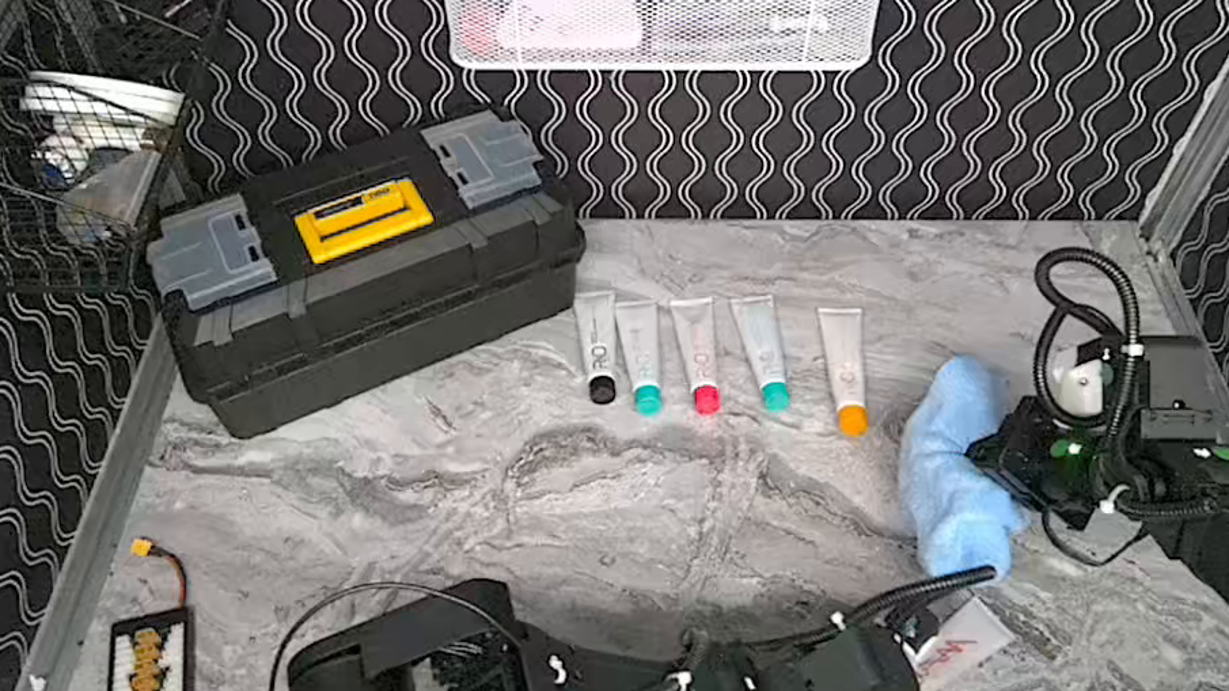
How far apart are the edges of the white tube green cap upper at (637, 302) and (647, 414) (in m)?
0.14
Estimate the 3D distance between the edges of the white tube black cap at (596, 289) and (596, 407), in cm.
15.4
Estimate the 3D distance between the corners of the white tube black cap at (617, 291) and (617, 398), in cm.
14.4
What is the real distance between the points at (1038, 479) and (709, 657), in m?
0.31
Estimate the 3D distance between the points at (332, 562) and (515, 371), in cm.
27.3
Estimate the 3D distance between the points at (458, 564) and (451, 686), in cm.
43.6
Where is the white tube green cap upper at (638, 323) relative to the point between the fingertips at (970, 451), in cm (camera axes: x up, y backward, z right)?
11.3, -23.9, -28.5
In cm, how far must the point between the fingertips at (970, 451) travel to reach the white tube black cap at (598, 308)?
43.6
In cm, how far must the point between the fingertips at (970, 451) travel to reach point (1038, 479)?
11.2
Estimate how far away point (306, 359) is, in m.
0.97
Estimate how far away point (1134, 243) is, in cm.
123.0
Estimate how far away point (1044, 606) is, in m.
0.93
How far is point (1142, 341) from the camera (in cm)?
67.8
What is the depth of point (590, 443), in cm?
103.9
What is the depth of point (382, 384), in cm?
107.3
